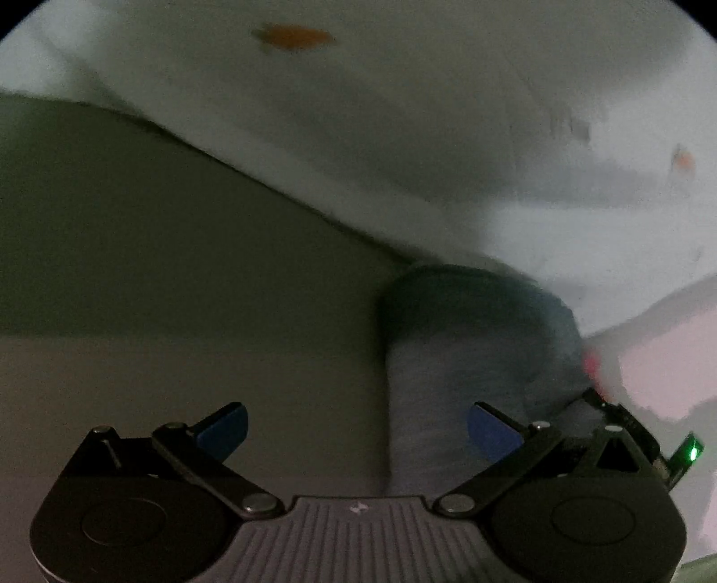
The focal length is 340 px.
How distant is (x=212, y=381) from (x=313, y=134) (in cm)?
25.4

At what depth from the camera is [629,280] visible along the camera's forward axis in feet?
1.74

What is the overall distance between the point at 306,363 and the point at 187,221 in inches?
5.96

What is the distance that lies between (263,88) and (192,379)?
0.877 ft

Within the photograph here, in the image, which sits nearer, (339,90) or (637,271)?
(339,90)

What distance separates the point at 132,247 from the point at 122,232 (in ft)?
0.05

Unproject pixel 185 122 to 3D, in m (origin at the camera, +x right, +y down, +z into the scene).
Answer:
(-0.176, -0.201, 0.259)

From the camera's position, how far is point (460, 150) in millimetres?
317

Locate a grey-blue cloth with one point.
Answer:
(471, 341)

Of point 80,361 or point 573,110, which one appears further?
point 573,110

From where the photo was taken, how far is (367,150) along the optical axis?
32.0 cm

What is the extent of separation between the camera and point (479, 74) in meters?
0.24

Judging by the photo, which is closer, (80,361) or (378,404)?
(80,361)

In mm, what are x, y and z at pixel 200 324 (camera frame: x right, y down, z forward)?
(-110, 1, 210)

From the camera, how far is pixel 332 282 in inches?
12.40

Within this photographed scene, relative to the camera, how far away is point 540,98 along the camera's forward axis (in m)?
0.25

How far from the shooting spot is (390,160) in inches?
12.99

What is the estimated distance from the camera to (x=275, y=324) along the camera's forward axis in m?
0.25

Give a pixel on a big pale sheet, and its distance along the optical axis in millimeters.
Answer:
[403,135], 303 millimeters
